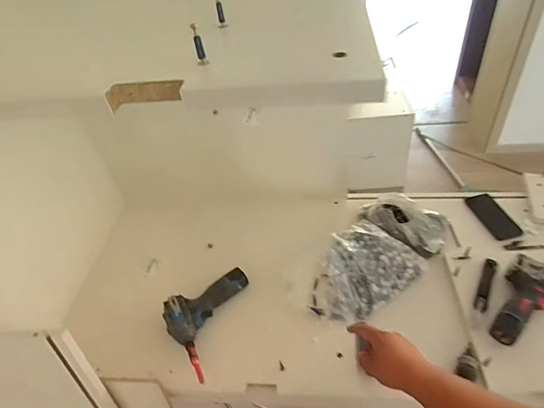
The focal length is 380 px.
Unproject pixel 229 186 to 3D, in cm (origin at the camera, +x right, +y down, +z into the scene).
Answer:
(-11.4, -4.8, 100.5)

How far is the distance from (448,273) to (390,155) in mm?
1374

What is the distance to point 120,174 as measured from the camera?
97.4 centimetres

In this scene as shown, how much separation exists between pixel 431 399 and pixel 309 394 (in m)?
0.28

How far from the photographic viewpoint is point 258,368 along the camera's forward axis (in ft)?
2.51

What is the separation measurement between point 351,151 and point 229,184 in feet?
4.18

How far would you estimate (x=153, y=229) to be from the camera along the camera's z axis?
101.8 cm

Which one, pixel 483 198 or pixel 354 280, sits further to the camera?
pixel 483 198

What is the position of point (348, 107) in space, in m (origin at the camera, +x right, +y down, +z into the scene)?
(0.395, -0.501, 1.941)

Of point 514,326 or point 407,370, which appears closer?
point 407,370

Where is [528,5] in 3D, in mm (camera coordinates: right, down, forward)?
(1531, -1184, 2202)

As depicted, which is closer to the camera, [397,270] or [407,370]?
[407,370]

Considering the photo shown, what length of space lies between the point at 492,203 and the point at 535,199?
0.789 feet

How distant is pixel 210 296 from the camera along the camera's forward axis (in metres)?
0.86

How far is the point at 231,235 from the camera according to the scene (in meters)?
1.01

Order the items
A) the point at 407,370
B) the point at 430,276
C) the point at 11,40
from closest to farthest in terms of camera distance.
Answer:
the point at 407,370 → the point at 11,40 → the point at 430,276

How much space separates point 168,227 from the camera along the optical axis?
1027 mm

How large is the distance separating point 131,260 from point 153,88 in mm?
771

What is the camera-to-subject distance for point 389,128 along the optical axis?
6.653 ft

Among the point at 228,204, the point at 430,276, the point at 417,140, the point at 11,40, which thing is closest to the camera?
the point at 11,40

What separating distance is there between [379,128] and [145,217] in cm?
144.4

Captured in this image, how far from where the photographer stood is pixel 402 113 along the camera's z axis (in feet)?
6.50

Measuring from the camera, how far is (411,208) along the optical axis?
0.97 m
